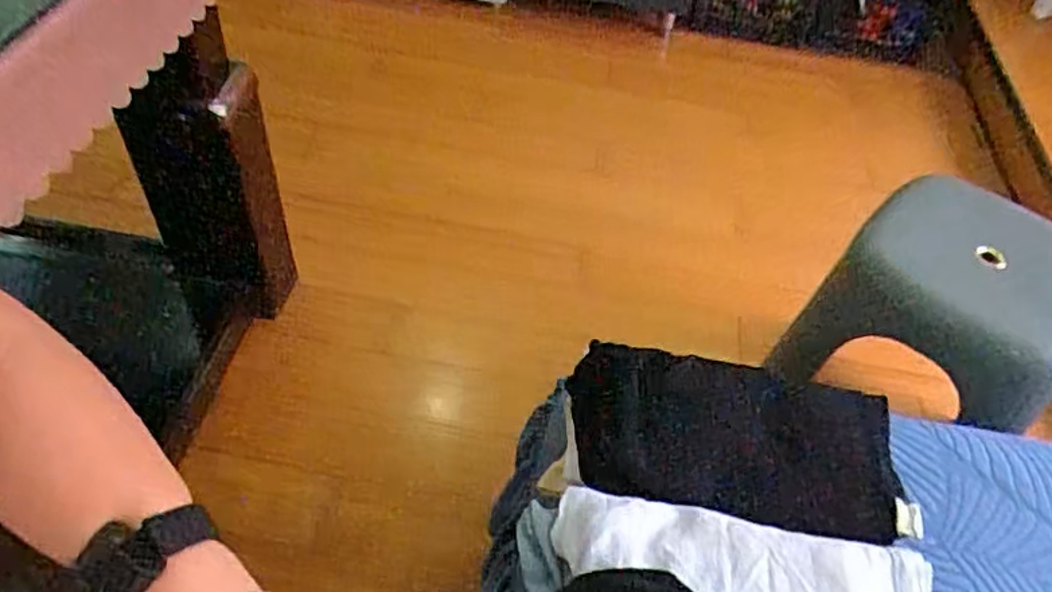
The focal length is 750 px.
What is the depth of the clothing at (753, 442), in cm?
70.0
